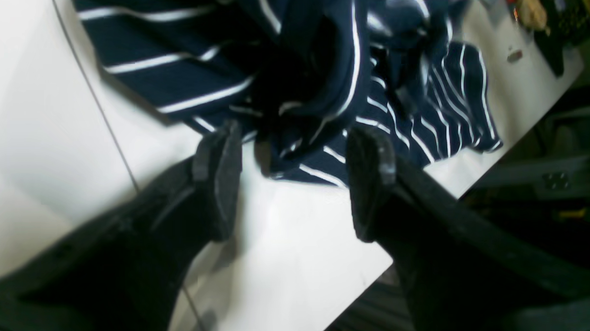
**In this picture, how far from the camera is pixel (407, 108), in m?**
Close to 0.260 metres.

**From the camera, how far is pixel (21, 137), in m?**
0.138 metres.

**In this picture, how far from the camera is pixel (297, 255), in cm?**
Its depth is about 19.8 centimetres.

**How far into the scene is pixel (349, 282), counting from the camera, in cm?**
Maybe 21.5 centimetres.

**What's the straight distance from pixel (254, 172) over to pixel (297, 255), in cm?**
Best guess: 7.0 centimetres.

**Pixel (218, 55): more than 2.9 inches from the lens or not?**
Yes

